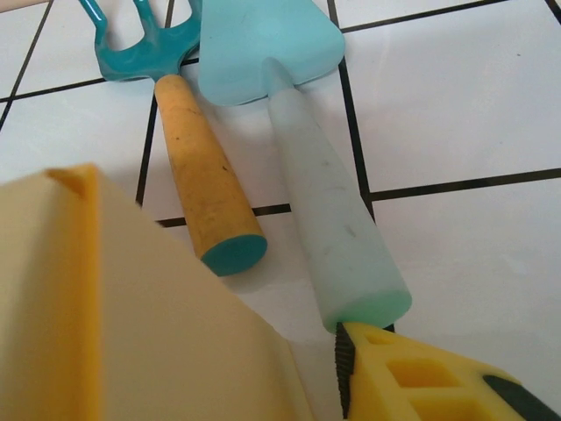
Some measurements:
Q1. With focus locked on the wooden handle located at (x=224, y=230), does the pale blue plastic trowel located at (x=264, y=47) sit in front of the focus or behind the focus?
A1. Behind the focus

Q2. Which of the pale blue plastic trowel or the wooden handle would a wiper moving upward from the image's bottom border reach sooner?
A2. The wooden handle

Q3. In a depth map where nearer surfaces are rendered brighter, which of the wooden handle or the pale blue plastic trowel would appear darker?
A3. The pale blue plastic trowel

